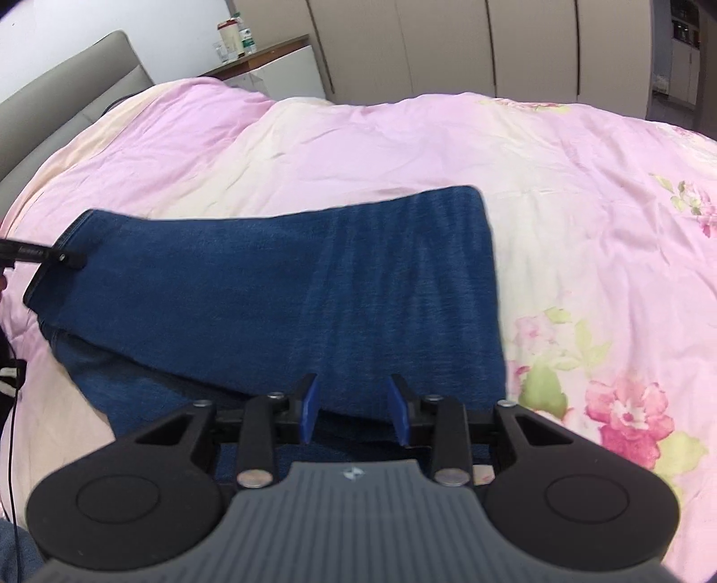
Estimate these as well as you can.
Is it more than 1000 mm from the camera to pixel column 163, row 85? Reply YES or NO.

NO

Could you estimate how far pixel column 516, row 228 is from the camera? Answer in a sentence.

It's 278 mm away.

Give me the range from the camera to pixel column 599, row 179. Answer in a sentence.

Its depth is about 299 mm.

